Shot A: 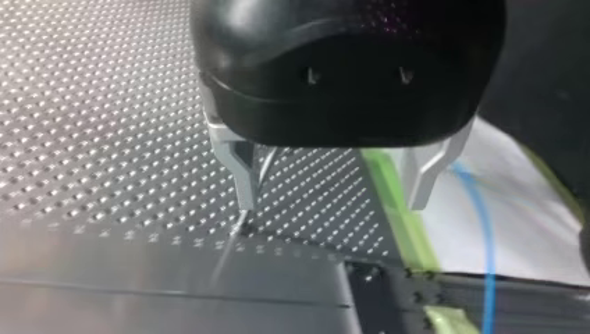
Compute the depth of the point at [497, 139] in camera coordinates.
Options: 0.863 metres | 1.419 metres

0.863 metres

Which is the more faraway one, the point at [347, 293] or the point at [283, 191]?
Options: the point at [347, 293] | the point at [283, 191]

the point at [283, 191]

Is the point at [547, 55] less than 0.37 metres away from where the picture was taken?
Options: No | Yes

No

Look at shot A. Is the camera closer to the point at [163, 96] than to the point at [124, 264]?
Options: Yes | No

No

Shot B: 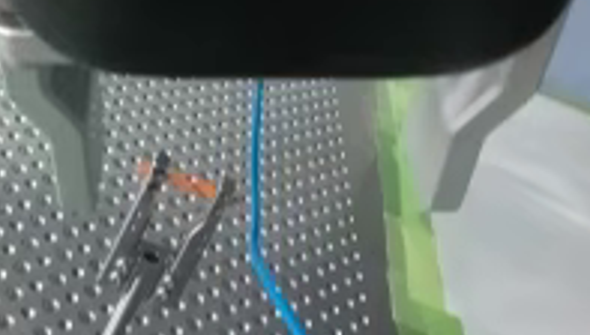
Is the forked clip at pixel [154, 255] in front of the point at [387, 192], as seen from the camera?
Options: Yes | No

Yes

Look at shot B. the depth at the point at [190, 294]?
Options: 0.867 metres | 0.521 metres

0.521 metres

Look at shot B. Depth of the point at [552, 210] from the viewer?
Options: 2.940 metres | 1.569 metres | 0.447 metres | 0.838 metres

0.838 metres

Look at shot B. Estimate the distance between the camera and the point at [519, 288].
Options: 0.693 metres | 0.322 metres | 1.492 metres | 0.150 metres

0.693 metres

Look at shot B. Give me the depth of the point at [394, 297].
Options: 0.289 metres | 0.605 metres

0.605 metres

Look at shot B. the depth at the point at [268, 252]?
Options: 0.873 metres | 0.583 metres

0.583 metres

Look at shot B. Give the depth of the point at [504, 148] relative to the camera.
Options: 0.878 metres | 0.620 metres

0.878 metres

